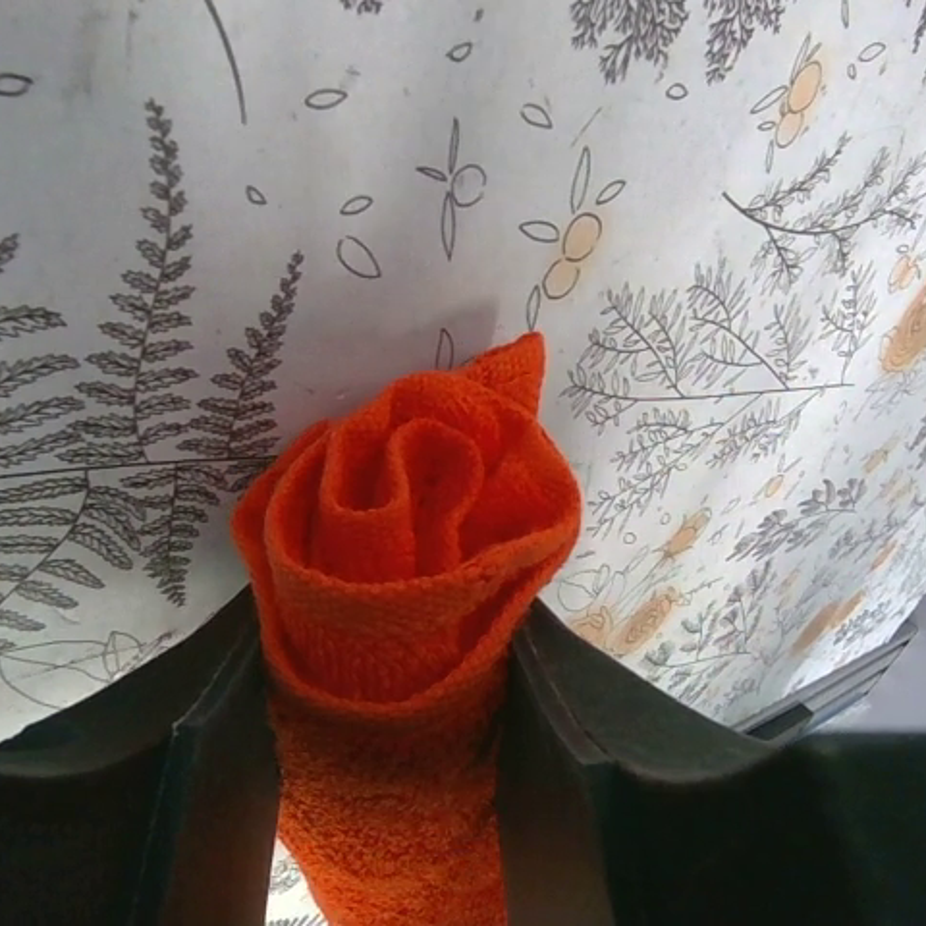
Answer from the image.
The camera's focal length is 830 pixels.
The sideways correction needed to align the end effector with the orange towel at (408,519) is 3 mm to the right.
